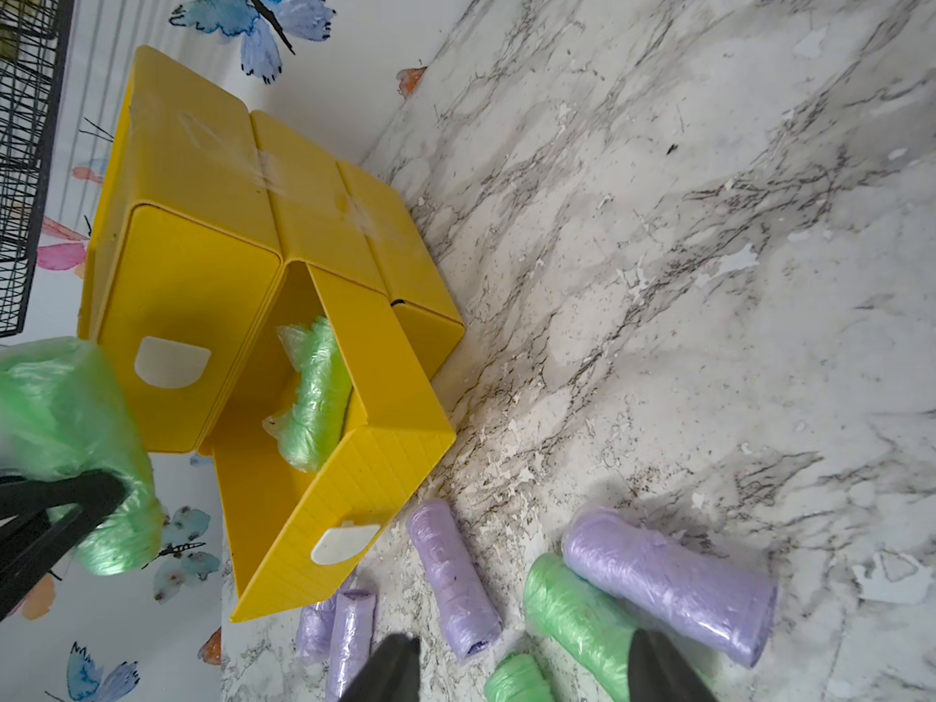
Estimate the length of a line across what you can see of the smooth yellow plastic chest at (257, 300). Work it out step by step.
Physical span ≈ 33.4 cm
Opposite edges: (132, 68), (383, 531)
Span in the image = √((383 - 132)² + (531 - 68)²) = 527 px
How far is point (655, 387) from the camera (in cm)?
27.0
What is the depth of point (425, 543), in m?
0.343
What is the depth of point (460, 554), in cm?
33.7
